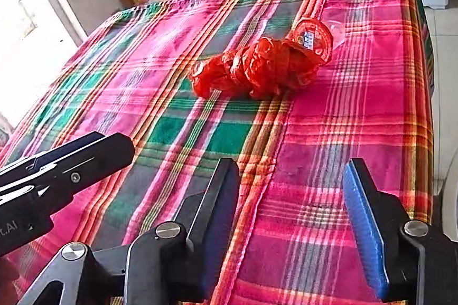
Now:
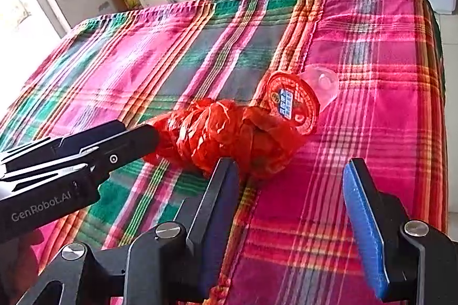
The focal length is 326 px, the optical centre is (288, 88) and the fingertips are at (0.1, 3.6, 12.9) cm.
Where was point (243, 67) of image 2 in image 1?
[270, 30]
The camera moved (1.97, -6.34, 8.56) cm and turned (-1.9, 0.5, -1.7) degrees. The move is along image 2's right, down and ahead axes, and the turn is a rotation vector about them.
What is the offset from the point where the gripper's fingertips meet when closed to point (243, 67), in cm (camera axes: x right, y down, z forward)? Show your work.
Same point in image 1: (270, 30)
Lens distortion: small
Without the rotation = (270, 30) rotated by (1.9, -0.5, 1.7) degrees = (269, 18)
Disparity in y = 18 - 67 = -49 px
Pixels from centre = 18 - 88 = -70 px
Depth = (focal length * move down - pixels from centre * move ahead) / disparity = (326 * (-6.34) - (-70) * 8.56) / (-49) = (-2066.84 - (-599.2)) / (-49) = -1467.64 / (-49) = 30.0 cm
Right of the camera = (x - centre x) * depth / focal length = (243 - 288) * 30.0 / 326 = -4.1 cm
Down from the camera = (y - centre y) * depth / focal length = (67 - 88) * 30.0 / 326 = -1.9 cm
Offset = (right, down, depth) - fingertips = (-4.1, -1.9, 30.0) - (0.1, 3.6, 12.9) = (-4.2, -5.5, 17.1) cm
If I closed now, would that point be between the fingertips? no
